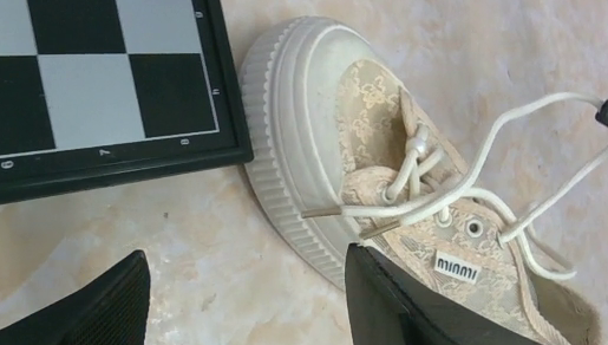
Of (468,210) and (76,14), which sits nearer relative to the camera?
(76,14)

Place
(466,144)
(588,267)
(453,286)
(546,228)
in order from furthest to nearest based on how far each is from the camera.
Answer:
(588,267)
(546,228)
(466,144)
(453,286)

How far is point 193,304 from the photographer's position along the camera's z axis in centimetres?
22.5

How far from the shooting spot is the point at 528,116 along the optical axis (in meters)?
0.46

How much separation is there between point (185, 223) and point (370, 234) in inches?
3.38

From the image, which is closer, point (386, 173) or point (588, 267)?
point (386, 173)

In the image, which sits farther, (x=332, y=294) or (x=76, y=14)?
(x=332, y=294)

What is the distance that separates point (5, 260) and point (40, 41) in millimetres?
82

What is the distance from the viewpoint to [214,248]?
0.24 metres

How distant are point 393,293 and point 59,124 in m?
0.14

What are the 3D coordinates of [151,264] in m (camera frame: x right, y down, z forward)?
(-0.067, 0.040, 0.216)

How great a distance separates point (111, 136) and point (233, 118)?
0.06m

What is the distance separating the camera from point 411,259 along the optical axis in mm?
249

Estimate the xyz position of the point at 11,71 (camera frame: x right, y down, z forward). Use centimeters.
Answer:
(-10.4, -3.6, 17.2)

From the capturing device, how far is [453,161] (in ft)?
0.91

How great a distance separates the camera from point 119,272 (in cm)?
11.4

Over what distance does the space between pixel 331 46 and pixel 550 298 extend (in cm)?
18.1

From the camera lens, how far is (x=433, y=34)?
1.260 feet

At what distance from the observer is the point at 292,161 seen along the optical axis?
232 mm

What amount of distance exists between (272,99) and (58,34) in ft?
0.30

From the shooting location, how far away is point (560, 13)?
20.95 inches

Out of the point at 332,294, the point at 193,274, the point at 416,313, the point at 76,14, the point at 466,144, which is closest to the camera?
the point at 416,313

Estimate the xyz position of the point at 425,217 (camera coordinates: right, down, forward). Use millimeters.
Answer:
(58, 22, 253)
